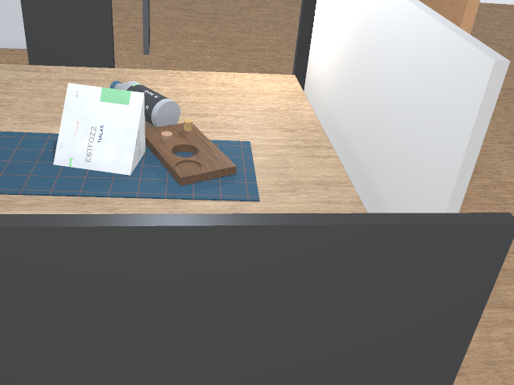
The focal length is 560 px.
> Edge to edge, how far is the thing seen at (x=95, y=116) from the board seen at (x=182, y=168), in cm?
1
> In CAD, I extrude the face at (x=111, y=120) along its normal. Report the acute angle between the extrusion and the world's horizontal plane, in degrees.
38
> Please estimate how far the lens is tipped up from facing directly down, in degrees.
58
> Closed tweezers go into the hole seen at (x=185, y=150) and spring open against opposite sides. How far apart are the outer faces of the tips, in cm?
5
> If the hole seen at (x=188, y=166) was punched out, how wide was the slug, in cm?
5
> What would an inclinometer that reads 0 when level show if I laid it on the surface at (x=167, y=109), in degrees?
90
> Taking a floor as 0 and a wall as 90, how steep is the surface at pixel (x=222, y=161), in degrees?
0
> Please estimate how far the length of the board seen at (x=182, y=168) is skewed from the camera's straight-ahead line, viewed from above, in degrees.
33
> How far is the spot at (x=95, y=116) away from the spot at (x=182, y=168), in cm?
19
